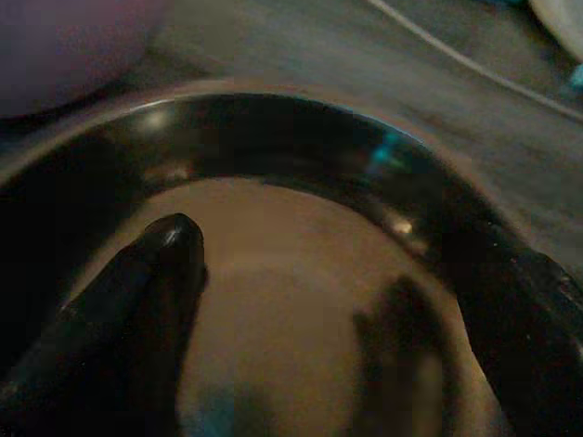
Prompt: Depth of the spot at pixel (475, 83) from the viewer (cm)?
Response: 23.8

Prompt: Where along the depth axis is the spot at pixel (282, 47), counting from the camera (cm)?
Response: 19.6

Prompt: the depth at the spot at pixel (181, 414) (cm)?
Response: 8.8

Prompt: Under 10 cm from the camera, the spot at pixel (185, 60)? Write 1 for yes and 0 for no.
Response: 0

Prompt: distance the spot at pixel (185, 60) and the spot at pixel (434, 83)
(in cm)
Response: 14.5

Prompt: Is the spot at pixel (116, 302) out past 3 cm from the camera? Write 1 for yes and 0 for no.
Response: 1

